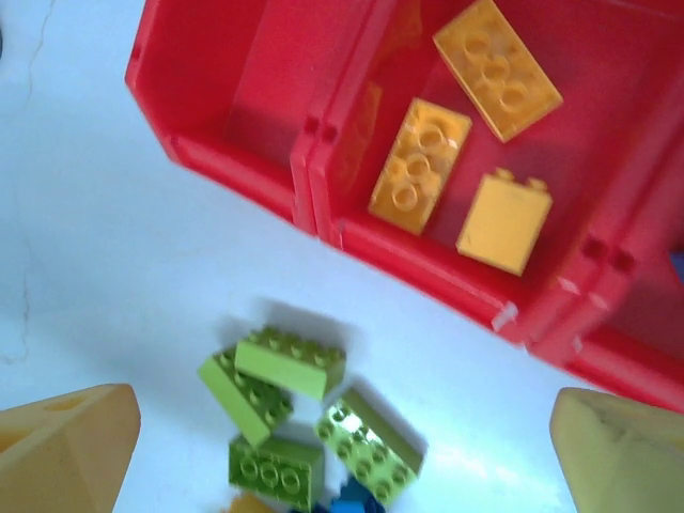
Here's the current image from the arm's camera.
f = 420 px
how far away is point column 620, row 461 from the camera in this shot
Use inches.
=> About 3in from the camera.
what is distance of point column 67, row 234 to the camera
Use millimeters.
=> The camera is 365mm from point column 67, row 234.
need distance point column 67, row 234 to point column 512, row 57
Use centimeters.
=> It comes to 37cm.
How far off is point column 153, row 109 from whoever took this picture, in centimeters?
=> About 24cm from the camera.
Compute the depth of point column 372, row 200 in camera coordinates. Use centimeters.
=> Point column 372, row 200 sits about 23cm away.
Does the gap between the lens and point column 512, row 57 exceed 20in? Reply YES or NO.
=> NO
